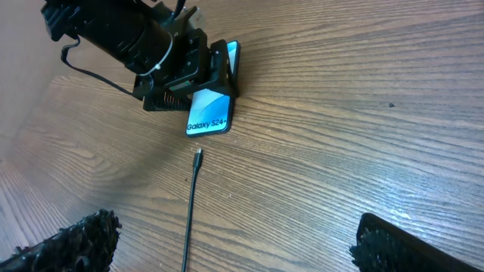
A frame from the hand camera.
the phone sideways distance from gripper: Left: 1.7in
